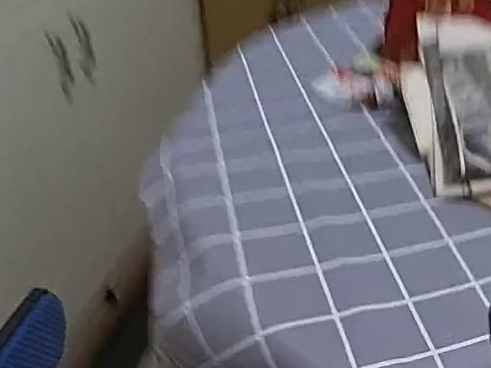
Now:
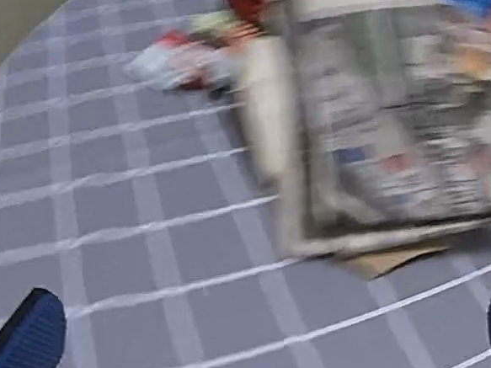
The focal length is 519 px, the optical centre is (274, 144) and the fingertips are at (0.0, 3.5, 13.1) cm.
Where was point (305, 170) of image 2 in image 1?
[449, 142]
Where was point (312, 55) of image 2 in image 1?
[448, 75]
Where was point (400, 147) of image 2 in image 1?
out of view
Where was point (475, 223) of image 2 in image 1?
out of view
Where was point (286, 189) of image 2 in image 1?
[436, 156]
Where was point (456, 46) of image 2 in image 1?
out of view
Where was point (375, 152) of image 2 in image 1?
out of view
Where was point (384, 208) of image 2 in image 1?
out of view
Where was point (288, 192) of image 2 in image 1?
[437, 157]
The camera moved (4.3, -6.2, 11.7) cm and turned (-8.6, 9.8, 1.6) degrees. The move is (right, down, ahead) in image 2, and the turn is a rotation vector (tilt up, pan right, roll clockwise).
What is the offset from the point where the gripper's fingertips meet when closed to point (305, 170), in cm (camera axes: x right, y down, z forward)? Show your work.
Same point in image 1: (449, 142)
Lens distortion: small
Corrected for the turn = (449, 142) rotated by (8.6, -9.8, -1.6) degrees = (355, 61)
Shift in y = 61 - 170 = -109 px
Pixels from centre = 61 - 144 = -83 px
Depth = (focal length * move down - pixels from centre * move ahead) / shift = (519 * (-6.2) - (-83) * 11.7) / (-109) = (-3217.8 - (-971.1)) / (-109) = -2246.7 / (-109) = 20.6 cm
Right of the camera = (x - centre x) * depth / focal length = (305 - 274) * 20.6 / 519 = 1.2 cm
Down from the camera = (y - centre y) * depth / focal length = (170 - 144) * 20.6 / 519 = 1.0 cm
Offset = (right, down, depth) - fingertips = (1.2, 1.0, 20.6) - (0.0, 3.5, 13.1) = (1.2, -2.5, 7.5) cm
Would closing now pinch that exact spot? no
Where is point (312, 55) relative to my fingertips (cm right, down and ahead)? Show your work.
Same point in image 1: (448, 75)
Lens distortion: small
Corrected for the turn = (448, 75) rotated by (8.6, -9.8, -1.6) degrees = (354, -6)
Shift in y = -6 - 55 = -61 px
Pixels from centre = -6 - 144 = -150 px
Depth = (focal length * move down - pixels from centre * move ahead) / shift = (519 * (-6.2) - (-150) * 11.7) / (-61) = (-3217.8 - (-1755)) / (-61) = -1462.8 / (-61) = 24.0 cm
Right of the camera = (x - centre x) * depth / focal length = (312 - 274) * 24.0 / 519 = 1.8 cm
Down from the camera = (y - centre y) * depth / focal length = (55 - 144) * 24.0 / 519 = -4.1 cm
Offset = (right, down, depth) - fingertips = (1.8, -4.1, 24.0) - (0.0, 3.5, 13.1) = (1.8, -7.6, 10.9) cm
Would closing now pinch that exact spot? no
